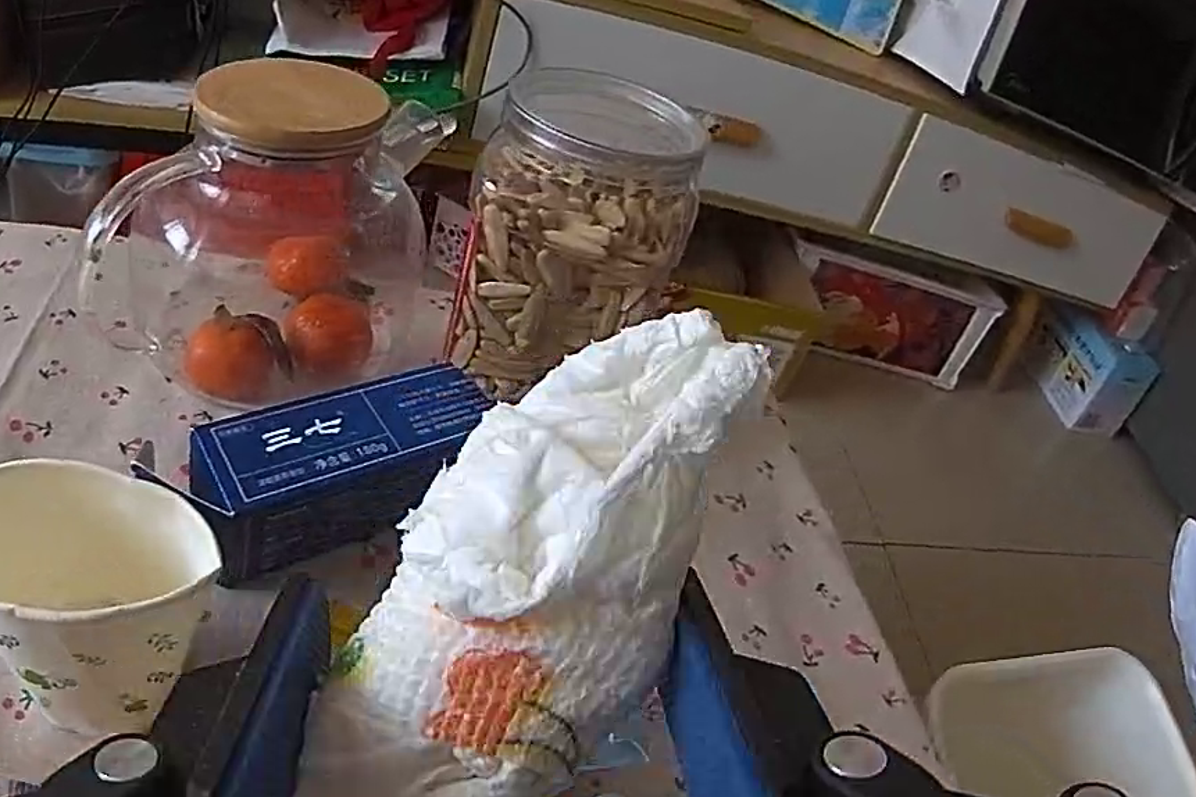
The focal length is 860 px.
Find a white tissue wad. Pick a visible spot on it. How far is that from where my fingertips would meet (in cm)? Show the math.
Where the fingertips would meet: pixel (489, 609), depth ≈ 13.1 cm
White tissue wad: pixel (566, 565), depth ≈ 10.1 cm
Ahead = object depth − fingertip depth = 10.1 − 13.1 = -3.0 cm
Right of the fingertips ≈ 0.9 cm
Down from the fingertips ≈ -1.3 cm
Total distance = √(ahead² + right² + down²) = √((-3.0)² + 0.9² + (-1.3)²) = 3.4 cm
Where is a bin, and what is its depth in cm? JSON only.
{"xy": [1066, 718], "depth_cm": 44.9}
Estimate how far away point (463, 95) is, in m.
0.83
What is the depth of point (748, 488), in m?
0.40
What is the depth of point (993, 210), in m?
0.92
